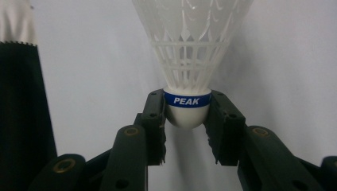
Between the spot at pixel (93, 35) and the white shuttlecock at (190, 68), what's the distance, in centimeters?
Approximately 10.6cm.

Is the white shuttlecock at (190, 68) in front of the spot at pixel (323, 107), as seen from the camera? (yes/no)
Yes

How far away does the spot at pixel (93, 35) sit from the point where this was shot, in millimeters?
Approximately 140mm.

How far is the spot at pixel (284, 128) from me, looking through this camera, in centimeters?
The spot at pixel (284, 128) sits about 13.3cm away.

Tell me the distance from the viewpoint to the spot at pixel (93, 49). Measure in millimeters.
139mm from the camera.

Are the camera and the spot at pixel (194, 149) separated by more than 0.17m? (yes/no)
No

